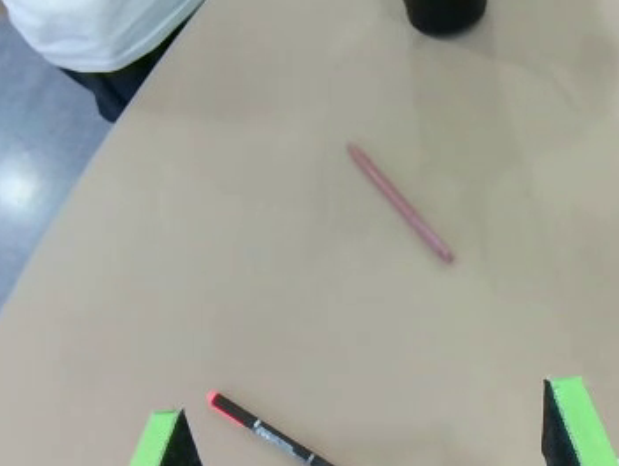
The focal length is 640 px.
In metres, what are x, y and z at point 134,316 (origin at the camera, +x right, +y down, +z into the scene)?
(-0.161, 0.077, 0.571)

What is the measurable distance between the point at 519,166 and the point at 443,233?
0.093m

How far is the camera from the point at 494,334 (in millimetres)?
505

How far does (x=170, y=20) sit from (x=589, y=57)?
0.530 meters

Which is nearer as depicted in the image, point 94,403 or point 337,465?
point 337,465

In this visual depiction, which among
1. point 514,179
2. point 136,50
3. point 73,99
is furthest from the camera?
point 73,99

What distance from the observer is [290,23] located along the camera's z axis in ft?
2.099

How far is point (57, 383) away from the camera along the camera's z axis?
0.565m

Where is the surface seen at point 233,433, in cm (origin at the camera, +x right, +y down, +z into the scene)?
(-6.6, 16.8, 52.0)

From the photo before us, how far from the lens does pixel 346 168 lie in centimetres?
57.7

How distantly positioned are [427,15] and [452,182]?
0.163 meters

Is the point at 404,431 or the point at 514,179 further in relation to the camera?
the point at 514,179

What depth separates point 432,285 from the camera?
529 millimetres

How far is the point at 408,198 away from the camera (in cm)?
55.7

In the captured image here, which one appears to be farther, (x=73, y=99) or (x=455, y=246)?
(x=73, y=99)

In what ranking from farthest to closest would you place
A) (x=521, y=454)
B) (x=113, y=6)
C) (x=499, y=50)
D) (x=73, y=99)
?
(x=73, y=99)
(x=113, y=6)
(x=499, y=50)
(x=521, y=454)

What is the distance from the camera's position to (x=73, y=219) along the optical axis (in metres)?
0.617

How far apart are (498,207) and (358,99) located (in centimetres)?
16.8

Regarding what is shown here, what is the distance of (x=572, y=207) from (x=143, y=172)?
406 mm

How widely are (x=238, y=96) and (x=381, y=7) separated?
172 mm

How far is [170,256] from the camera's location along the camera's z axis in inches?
22.93

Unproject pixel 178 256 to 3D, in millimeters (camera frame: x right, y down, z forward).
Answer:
(-120, 22, 581)

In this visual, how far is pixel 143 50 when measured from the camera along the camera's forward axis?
81.6 cm
